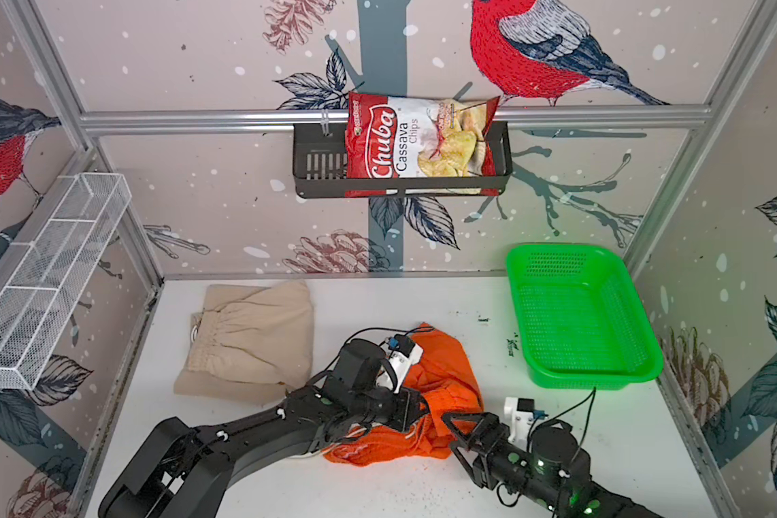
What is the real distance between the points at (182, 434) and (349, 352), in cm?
26.6
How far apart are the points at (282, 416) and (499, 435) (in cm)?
32.3
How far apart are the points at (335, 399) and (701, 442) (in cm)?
79.3
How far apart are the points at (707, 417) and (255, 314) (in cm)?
96.4
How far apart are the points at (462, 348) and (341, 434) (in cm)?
47.2
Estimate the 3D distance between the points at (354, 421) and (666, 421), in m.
0.68
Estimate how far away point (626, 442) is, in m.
0.95
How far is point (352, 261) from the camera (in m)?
1.25
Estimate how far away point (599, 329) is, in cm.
113.1
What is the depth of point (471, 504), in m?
0.88
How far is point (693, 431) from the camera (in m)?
1.01
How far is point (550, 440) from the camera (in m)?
0.65
